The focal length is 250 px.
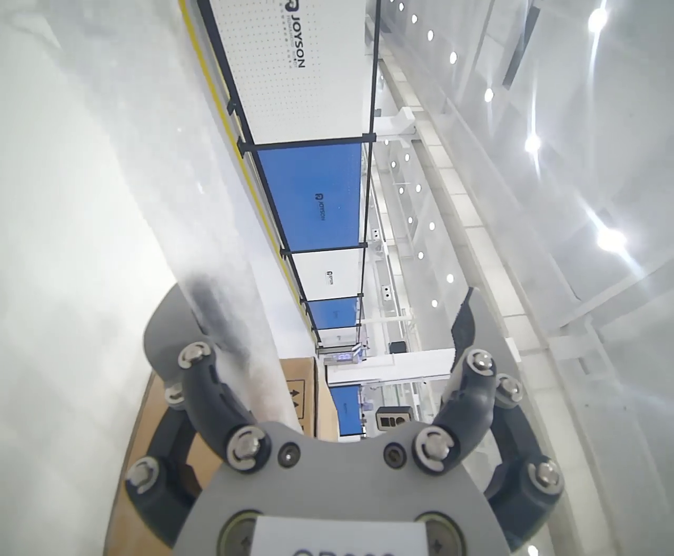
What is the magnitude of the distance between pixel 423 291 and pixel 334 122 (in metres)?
8.73

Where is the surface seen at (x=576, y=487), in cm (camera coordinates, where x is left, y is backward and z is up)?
(-539.0, -511.5, -484.2)

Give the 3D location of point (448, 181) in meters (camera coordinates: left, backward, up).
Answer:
(-4.243, -10.013, 3.882)

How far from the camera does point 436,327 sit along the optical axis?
9.23 metres

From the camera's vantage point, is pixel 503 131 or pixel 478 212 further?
pixel 478 212

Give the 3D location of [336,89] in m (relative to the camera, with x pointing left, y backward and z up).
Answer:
(0.048, -1.834, 1.414)

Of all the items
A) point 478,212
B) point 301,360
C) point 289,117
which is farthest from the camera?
point 478,212

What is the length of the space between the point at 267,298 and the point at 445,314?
8.27m

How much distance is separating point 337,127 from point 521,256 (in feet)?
26.61

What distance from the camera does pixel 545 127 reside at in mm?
6146

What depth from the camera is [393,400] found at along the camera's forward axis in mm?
9580

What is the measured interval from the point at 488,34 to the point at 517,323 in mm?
9118

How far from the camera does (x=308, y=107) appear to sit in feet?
6.32

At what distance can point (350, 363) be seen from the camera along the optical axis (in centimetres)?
797.4

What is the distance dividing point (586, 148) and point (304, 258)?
6736 millimetres

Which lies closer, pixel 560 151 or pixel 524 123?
pixel 560 151

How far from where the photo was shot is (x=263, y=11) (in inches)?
56.18

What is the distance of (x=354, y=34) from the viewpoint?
1.56m

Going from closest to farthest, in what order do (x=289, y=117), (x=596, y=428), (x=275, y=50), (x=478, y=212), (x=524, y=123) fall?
(x=275, y=50) < (x=289, y=117) < (x=596, y=428) < (x=524, y=123) < (x=478, y=212)

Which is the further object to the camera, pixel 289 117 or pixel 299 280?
pixel 299 280

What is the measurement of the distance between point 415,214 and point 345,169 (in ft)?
30.69

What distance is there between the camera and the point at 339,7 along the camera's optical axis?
1.44 m

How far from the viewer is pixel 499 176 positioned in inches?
321.64
